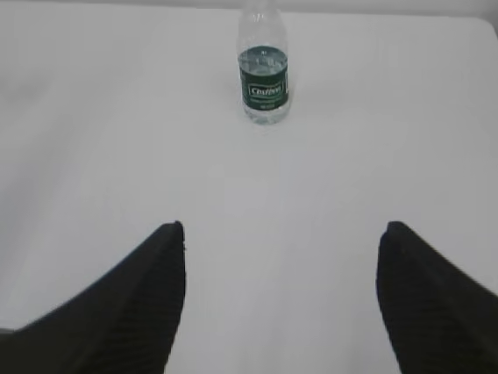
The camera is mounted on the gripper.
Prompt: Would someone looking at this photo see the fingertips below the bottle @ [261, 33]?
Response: yes

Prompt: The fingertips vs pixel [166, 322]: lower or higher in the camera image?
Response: higher

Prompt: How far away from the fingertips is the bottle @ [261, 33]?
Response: 0.368 meters

